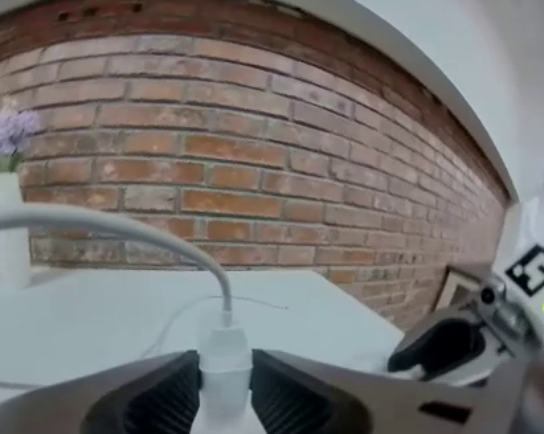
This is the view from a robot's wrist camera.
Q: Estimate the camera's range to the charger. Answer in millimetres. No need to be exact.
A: 81
